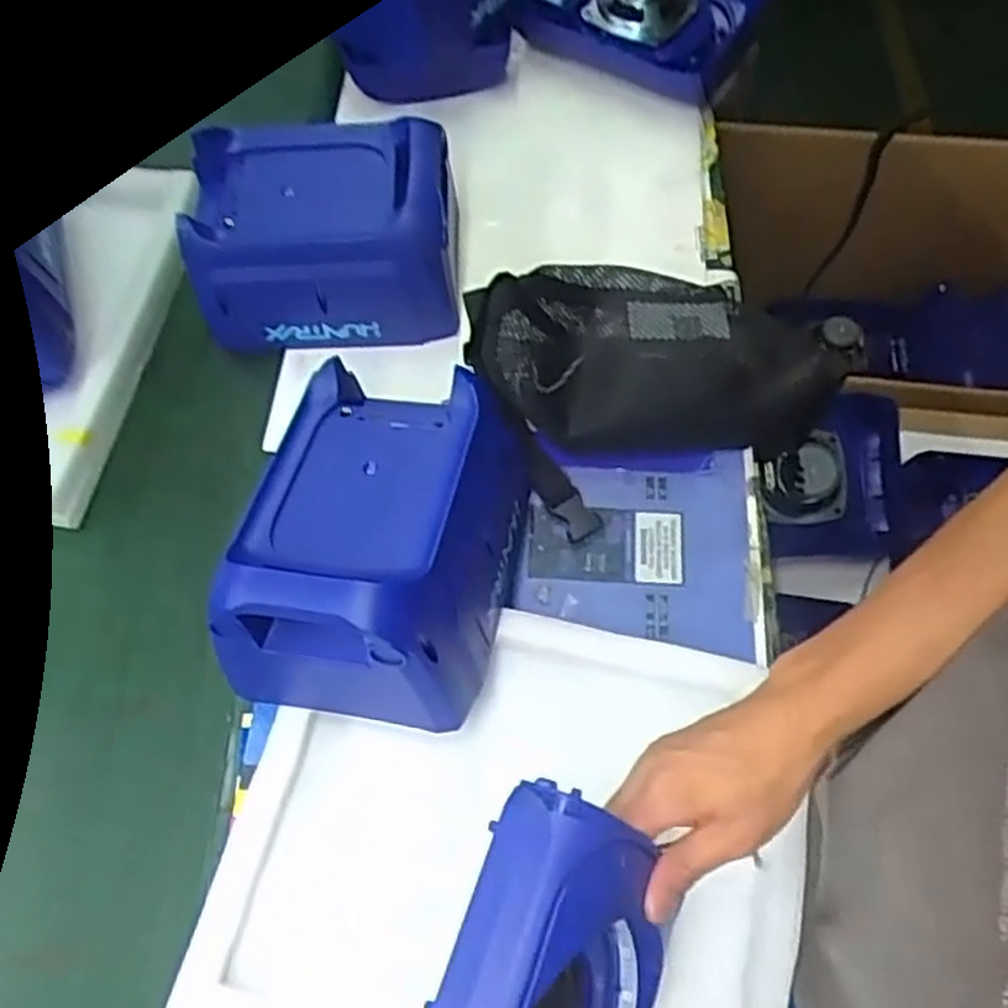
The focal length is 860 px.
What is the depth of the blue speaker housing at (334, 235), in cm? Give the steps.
Edges: (177, 235), (456, 235)
True size ~ 23.5 cm
Apparent size = 456 - 177 = 279 px
Depth = focal length * true size / apparent size = 860 * 23.5 / 279 = 72.4 cm
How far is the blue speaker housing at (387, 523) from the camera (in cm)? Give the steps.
Edges: (335, 356), (335, 714)
True size ~ 23.4 cm
Apparent size = 714 - 356 = 358 px
Depth = focal length * true size / apparent size = 860 * 23.4 / 358 = 56.2 cm
